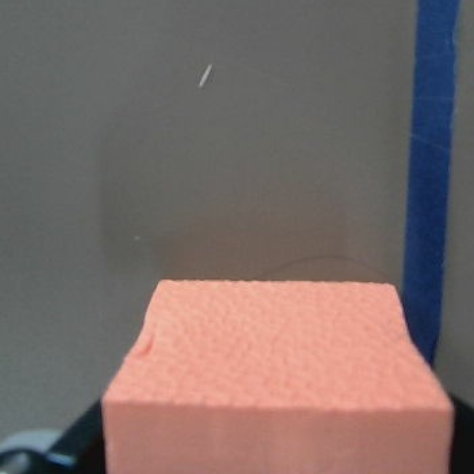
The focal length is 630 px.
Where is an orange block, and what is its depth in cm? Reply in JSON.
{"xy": [245, 378], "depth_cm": 11.1}
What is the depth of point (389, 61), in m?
0.150
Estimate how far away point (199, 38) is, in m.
0.153
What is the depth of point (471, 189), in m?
0.152
